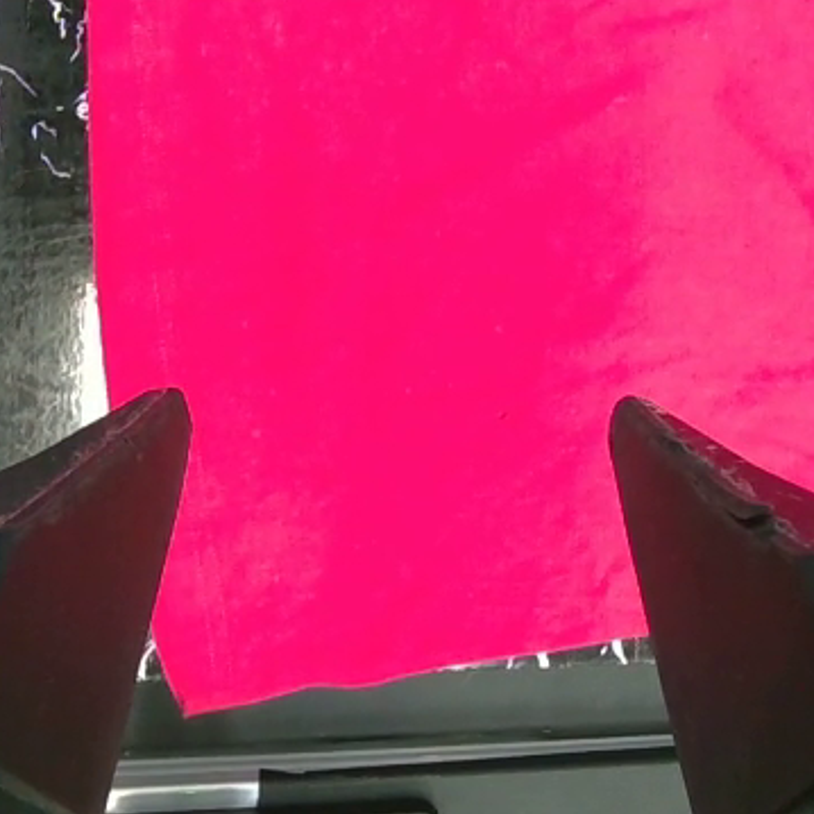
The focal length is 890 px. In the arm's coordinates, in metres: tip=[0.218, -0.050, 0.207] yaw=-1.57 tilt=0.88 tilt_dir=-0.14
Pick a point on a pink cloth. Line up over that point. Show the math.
Pink cloth: pixel (538, 87)
Going straight down, the gripper lands at: (318, 350)
Gap right in the picture: about 0.087 m
Gap up in the picture: about 0.106 m
Picture right, in the arm's axes = (cos(yaw), sin(yaw)) = (cos(-1.57), sin(-1.57)) = (0.001, -1.000)
Picture up, in the arm's axes = (-sin(yaw), cos(yaw)) = (1.000, 0.001)
Move = gap right * picture right + gap up * picture up = 0.087 * (0.001, -1.000) + 0.106 * (1.000, 0.001) = (0.106, -0.087) m
Target = tip + move = (0.218, -0.050) + (0.106, -0.087) = (0.324, -0.137) m
Length of the move = sqrt(0.106^2 + (-0.087)^2) = 0.137 m
Already lined up (within 0.02 m)? 0.137 >= 0.02, so no
